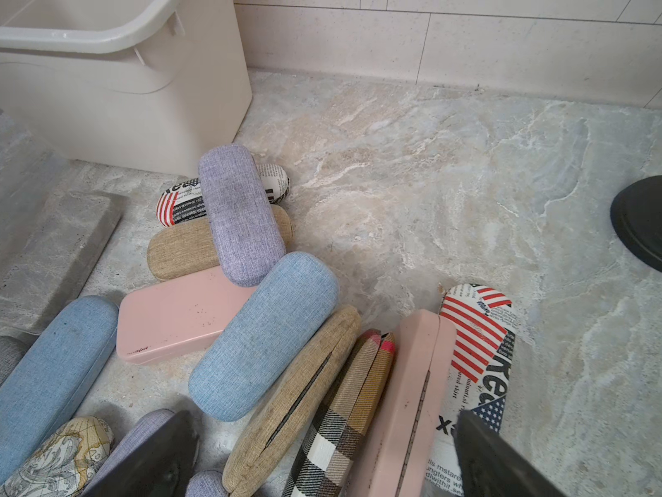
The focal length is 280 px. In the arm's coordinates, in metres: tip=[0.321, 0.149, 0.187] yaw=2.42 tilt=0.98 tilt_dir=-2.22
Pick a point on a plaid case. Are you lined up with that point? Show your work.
Plaid case: at (345, 413)
Going straight down, the gripper lands at: (338, 427)
Error right in the picture ≈ 0.006 m
Error up in the picture ≈ 0.009 m
Picture right, in the arm's axes = (cos(yaw), sin(yaw)) = (cos(2.42), sin(2.42)) = (-0.751, 0.661)
Picture up, in the arm's axes = (-sin(yaw), cos(yaw)) = (-0.661, -0.751)
Move = error right · picture right + error up · picture up = 0.006 · (-0.751, 0.661) + 0.009 · (-0.661, -0.751) = (-0.010, -0.003) m
Target = tip + move = (0.321, 0.149) + (-0.010, -0.003) = (0.311, 0.146) m
Distance to move = √((-0.010)² + (-0.003)²) = 0.010 m
Lined up (within 0.02 m)? 0.010 < 0.02, so yes
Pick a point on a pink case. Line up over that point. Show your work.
Pink case: at (173, 316)
Going straight down, the gripper lands at: (338, 427)
Error right in the picture ≈ -0.161 m
Error up in the picture ≈ 0.090 m
Picture right, in the arm's axes = (cos(yaw), sin(yaw)) = (cos(2.42), sin(2.42)) = (-0.751, 0.661)
Picture up, in the arm's axes = (-sin(yaw), cos(yaw)) = (-0.661, -0.751)
Move = error right · picture right + error up · picture up = -0.161 · (-0.751, 0.661) + 0.090 · (-0.661, -0.751) = (0.061, -0.174) m
Target = tip + move = (0.321, 0.149) + (0.061, -0.174) = (0.382, -0.025) m
Distance to move = √(0.061² + (-0.174)²) = 0.184 m
Already lined up (within 0.02 m)? 0.184 ≥ 0.02, so no
